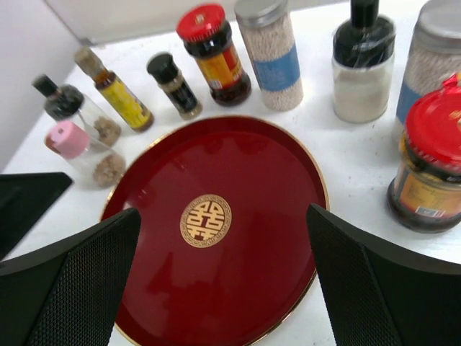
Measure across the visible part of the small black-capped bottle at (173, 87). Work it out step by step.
Physical size ≈ 3.4 cm
Endpoints: (165, 92), (185, 80)
Apparent size = √((185 - 165)² + (92 - 80)²) = 23 px
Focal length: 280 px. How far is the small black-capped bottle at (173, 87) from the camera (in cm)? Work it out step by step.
Depth = focal length · physical size / apparent size = 280 · 3.4 / 23 = 41.4 cm
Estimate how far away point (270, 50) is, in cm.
32.4
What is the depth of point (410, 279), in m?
0.06
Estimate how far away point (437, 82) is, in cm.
22.8
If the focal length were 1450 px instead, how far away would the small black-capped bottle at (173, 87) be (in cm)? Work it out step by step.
Depth = focal length · physical size / apparent size = 1450 · 3.4 / 23 = 214.3 cm
